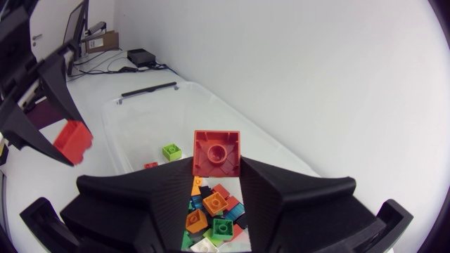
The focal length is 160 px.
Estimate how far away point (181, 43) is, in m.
0.698
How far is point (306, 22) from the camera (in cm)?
31.0
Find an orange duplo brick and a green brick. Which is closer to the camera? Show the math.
Orange duplo brick: at (195, 218), depth ≈ 22.5 cm
Green brick: at (171, 150), depth ≈ 32.3 cm
Comparison: 22.5 < 32.3
Answer: orange duplo brick
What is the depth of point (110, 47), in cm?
155.3
